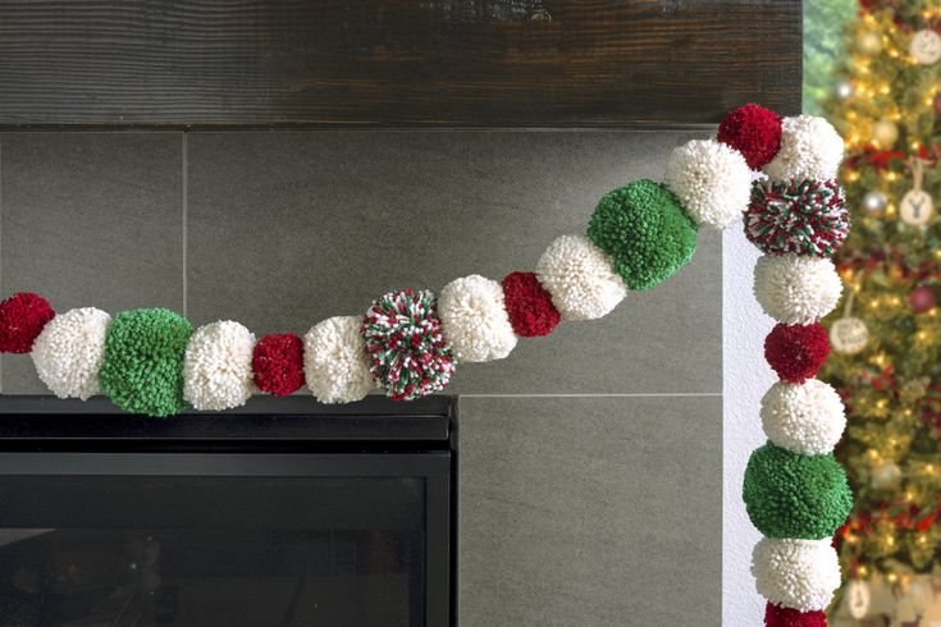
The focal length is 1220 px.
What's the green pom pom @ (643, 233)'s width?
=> 8.7 cm
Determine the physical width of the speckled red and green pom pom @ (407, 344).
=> 9.0 cm
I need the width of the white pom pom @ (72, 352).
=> 7.9 cm
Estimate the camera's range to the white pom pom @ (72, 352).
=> 103.1 cm
